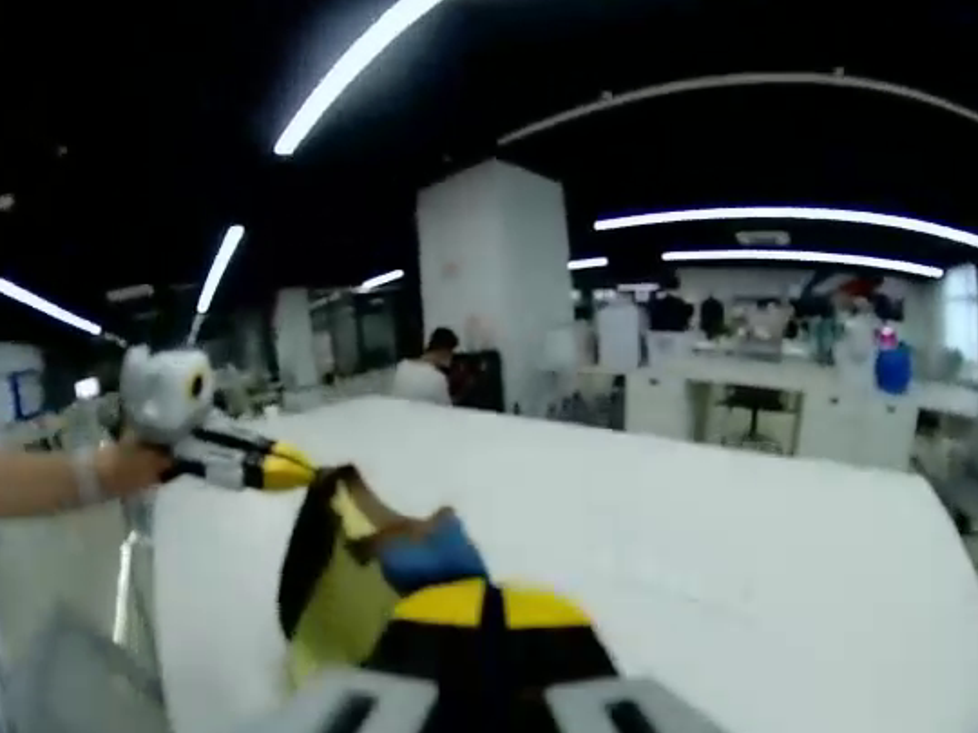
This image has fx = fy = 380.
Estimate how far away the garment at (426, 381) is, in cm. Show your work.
True size ≈ 32.1 cm
Endpoints: (395, 377), (445, 384)
Size in the image = √((445 − 395)² + (384 − 377)²) = 50 px
Depth = focal length × true size ÷ size in the image = 380 × 32.1 ÷ 50 = 244.0 cm
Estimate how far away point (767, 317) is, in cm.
415.4
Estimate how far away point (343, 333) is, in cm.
546.6
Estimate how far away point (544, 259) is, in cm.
308.1
